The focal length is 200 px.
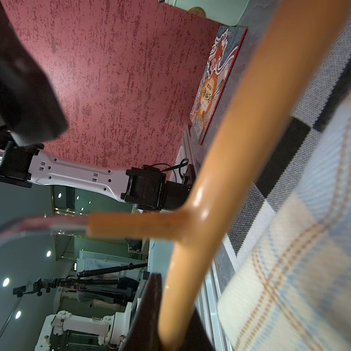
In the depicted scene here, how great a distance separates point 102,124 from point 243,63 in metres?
0.501

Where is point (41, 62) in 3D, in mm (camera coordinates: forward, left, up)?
(565, 403, 317)

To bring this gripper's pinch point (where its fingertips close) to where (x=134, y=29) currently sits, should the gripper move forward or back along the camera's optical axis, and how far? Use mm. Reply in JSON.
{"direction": "forward", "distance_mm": 435}

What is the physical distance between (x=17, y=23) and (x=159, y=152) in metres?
0.537

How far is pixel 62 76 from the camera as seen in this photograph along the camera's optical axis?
23.14 inches

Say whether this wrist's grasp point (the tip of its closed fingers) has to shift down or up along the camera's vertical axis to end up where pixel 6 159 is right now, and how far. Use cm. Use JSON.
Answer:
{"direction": "up", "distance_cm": 7.6}

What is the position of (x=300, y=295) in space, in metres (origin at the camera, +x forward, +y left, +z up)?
(0.089, -0.053, -0.048)

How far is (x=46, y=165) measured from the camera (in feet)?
1.201

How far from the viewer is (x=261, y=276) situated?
106 mm

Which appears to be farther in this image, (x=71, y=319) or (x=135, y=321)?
(x=71, y=319)

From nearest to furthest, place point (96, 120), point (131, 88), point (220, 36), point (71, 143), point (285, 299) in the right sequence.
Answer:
point (285, 299)
point (220, 36)
point (131, 88)
point (96, 120)
point (71, 143)

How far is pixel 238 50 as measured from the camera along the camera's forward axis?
375 millimetres

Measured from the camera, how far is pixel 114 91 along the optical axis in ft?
2.034

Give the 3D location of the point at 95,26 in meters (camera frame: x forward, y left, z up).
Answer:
(0.524, 0.221, 0.381)

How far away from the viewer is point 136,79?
0.601m

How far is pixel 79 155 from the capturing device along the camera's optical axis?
0.746 meters

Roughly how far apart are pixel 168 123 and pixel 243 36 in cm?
36.3

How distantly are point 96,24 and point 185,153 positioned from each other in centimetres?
41.9

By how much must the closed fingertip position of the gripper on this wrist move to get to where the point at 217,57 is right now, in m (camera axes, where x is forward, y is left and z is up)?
(0.381, -0.104, 0.314)

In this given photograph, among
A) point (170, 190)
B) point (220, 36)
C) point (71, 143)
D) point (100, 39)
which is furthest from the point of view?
point (71, 143)

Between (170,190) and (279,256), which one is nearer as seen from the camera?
(279,256)

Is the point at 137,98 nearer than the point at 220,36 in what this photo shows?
No

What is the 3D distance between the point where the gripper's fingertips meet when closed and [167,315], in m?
0.037

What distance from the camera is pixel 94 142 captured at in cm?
71.6

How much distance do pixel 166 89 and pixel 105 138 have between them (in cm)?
27.9

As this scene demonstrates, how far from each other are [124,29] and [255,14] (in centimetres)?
36.1

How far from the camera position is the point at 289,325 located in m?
0.091
